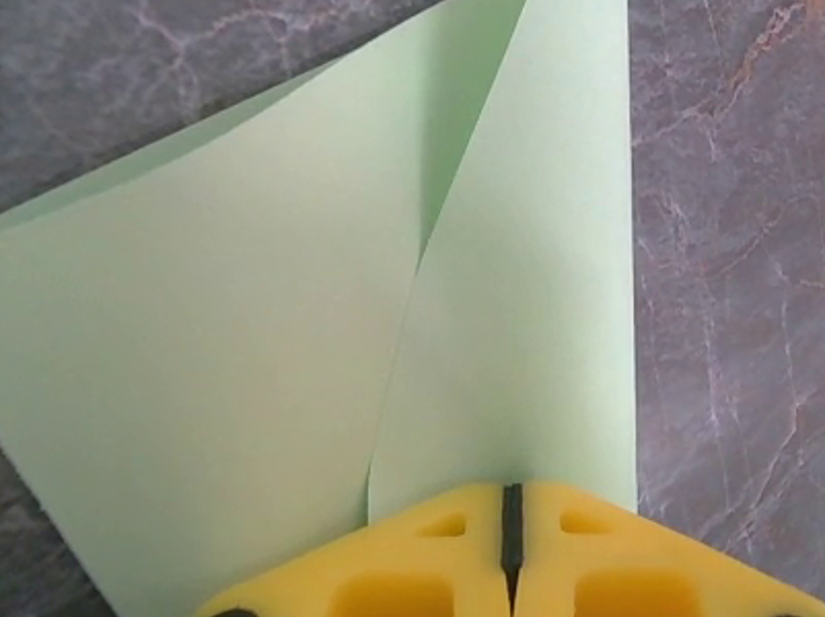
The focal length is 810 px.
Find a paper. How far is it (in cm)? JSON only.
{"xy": [342, 299], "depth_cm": 7.7}
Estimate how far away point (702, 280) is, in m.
0.118
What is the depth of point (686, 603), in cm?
6.8
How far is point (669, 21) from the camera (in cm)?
10.6
